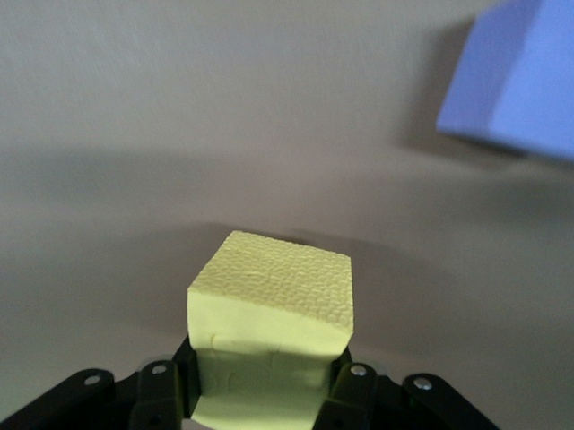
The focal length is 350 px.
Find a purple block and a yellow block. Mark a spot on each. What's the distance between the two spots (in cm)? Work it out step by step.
Purple block: pixel (511, 91), depth ≈ 13.3 cm
Yellow block: pixel (270, 302), depth ≈ 11.8 cm
Gap in the image plane ≈ 12.1 cm
Depth gap = 13.3 - 11.8 = 1.5 cm
Distance = √(gap in the image plane² + depth gap²) = √(12.1² + 1.5²) = 12.2 cm
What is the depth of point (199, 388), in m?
0.136
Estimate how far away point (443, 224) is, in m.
0.210
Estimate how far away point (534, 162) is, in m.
0.198
